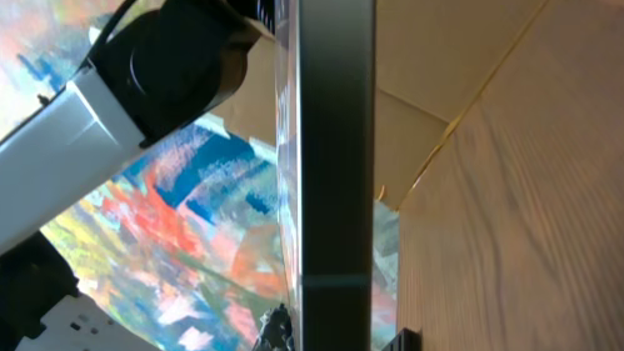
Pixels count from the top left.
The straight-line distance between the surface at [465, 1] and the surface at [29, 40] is 89 cm.
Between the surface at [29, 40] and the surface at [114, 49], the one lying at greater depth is the surface at [29, 40].
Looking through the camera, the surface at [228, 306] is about 111 cm away.
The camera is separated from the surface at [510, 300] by 37 cm.
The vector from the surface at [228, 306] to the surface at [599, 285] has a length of 97 cm.
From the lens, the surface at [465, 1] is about 63 cm away.
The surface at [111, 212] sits 103 cm from the camera.
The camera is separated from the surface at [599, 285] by 29 cm.
